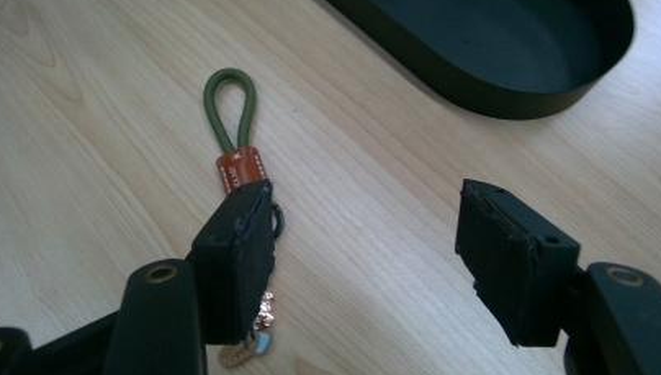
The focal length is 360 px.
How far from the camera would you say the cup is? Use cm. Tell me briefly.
I don't see any cup in this image.
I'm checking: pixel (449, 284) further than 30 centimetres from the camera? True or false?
False.
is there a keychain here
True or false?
True.
